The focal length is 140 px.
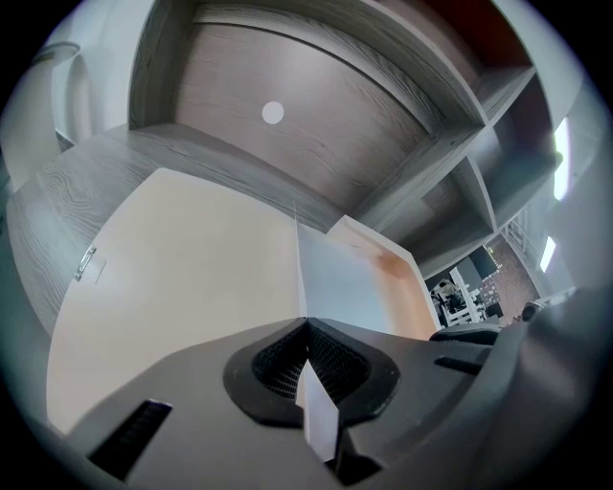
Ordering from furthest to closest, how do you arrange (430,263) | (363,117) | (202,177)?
(430,263) → (363,117) → (202,177)

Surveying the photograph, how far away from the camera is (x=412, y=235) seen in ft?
1.32

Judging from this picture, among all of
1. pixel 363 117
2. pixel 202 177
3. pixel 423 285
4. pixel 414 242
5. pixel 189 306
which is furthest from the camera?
pixel 414 242

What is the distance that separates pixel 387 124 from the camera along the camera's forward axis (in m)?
0.23

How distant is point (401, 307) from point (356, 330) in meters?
0.26

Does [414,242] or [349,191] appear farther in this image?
[414,242]

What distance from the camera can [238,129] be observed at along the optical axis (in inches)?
10.75

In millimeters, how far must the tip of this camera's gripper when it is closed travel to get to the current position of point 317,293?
77

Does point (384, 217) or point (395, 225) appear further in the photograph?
point (395, 225)

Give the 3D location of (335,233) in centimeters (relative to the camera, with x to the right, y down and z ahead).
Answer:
(5.7, -2.2, 26.4)

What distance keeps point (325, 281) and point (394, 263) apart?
0.21m

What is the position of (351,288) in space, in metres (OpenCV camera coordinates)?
(0.075, 0.070, 0.225)

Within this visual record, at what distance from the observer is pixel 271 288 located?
15.6cm

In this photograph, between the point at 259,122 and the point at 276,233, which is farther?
the point at 259,122

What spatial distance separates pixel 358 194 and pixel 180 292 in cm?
39.7

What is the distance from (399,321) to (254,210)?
0.33 meters

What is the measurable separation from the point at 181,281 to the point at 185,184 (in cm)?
14.0

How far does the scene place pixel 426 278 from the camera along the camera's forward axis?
339 millimetres

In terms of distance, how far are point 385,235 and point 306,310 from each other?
384mm

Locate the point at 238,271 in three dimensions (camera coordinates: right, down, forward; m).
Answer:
(-0.071, 0.028, 0.146)

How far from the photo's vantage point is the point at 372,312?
0.22 meters

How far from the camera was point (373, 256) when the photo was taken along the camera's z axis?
0.31m

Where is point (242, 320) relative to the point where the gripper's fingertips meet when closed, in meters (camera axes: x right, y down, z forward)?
(-0.067, 0.018, 0.013)

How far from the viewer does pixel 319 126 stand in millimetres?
256

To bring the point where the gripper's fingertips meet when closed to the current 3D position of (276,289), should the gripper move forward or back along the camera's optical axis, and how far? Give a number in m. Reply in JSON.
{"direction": "forward", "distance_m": 0.048}

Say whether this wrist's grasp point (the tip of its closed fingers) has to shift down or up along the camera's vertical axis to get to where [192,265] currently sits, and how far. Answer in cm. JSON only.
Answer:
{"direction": "up", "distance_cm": 3.4}

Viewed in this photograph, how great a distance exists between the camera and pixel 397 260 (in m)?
0.29
